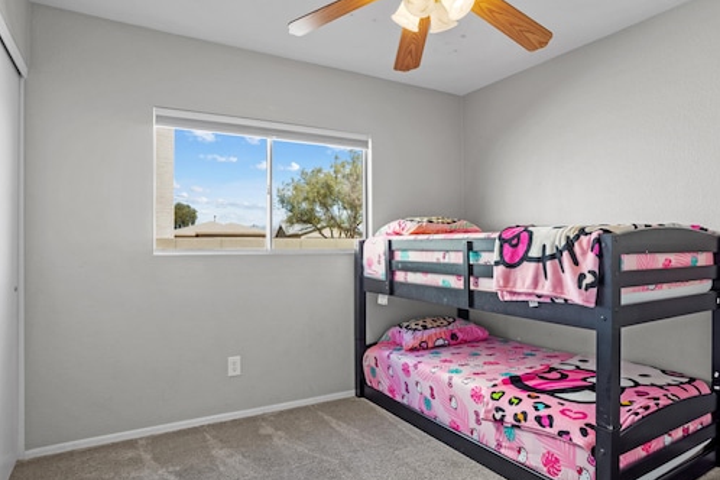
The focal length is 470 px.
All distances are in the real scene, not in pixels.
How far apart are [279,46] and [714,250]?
2688 mm

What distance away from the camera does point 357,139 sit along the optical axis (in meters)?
3.50

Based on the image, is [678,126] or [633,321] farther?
[678,126]

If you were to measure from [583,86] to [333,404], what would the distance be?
2659mm

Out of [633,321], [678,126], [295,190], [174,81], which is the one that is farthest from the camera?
[295,190]

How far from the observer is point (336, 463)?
2.36m

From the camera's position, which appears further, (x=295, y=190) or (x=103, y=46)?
(x=295, y=190)

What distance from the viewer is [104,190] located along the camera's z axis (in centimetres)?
273

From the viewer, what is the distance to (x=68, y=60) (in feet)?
8.71

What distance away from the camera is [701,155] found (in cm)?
232

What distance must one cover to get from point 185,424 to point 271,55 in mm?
2389

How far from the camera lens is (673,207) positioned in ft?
8.01

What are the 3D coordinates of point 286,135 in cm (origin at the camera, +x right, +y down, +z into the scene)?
(-49, -71, 329)

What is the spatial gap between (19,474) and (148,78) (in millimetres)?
2161

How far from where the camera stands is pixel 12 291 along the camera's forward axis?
7.87 ft

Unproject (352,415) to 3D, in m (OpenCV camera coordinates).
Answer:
(-0.05, 1.13, 3.01)

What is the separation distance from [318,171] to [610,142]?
6.43 ft

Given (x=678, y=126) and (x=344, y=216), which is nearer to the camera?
(x=678, y=126)

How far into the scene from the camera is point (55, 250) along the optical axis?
261cm

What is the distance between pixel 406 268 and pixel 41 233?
6.54ft

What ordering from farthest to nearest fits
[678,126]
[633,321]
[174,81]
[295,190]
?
1. [295,190]
2. [174,81]
3. [678,126]
4. [633,321]

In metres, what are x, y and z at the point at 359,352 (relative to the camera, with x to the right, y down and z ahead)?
(0.00, 0.81, 3.39)

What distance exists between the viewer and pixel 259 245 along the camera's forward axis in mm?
3275
